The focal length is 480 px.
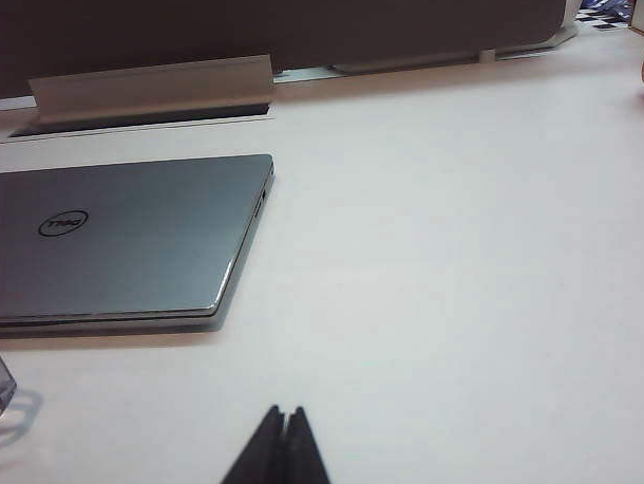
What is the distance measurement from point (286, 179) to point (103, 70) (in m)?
0.440

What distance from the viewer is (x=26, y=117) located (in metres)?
0.756

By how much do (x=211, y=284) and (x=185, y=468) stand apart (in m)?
0.117

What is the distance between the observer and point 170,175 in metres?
0.466

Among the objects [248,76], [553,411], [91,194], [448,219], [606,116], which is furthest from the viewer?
[248,76]

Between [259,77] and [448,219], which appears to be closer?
[448,219]

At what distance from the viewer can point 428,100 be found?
614 millimetres

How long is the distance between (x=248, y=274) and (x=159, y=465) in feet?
0.489

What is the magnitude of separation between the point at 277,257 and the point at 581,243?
22.3 centimetres

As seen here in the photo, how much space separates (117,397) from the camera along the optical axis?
0.279 m

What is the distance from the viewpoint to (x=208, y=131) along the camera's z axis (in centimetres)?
61.5

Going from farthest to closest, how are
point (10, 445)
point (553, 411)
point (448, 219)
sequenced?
1. point (448, 219)
2. point (10, 445)
3. point (553, 411)

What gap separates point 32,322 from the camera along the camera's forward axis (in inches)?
12.57

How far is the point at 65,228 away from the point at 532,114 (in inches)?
19.23

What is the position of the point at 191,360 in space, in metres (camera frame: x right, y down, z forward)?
(-0.079, 0.072, 0.295)

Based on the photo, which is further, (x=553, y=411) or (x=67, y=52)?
(x=67, y=52)

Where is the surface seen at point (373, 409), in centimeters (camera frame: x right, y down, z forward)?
(2.7, 8.7, 25.1)

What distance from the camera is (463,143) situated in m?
0.500

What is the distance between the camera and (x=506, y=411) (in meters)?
0.241

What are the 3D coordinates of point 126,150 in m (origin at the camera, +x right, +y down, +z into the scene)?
(-0.240, -0.112, 0.596)

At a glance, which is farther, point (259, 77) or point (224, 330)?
point (259, 77)

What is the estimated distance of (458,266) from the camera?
1.105ft

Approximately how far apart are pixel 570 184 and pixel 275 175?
273 mm
